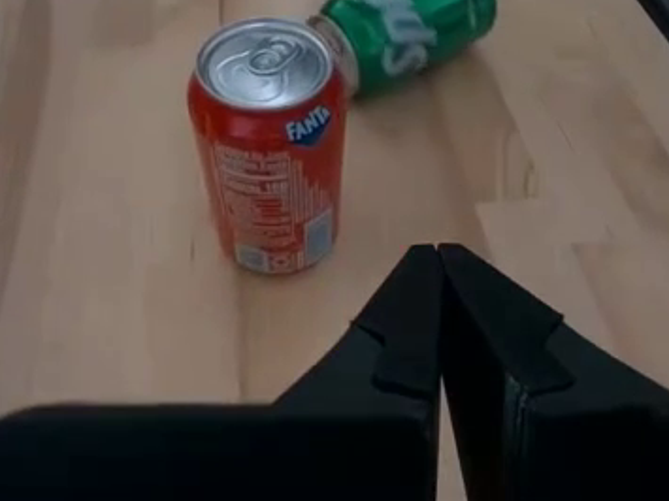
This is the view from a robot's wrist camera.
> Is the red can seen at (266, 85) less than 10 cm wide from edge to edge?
yes
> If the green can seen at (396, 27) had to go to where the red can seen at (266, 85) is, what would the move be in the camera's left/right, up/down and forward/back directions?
left 5.4 cm / down 5.4 cm / back 14.0 cm
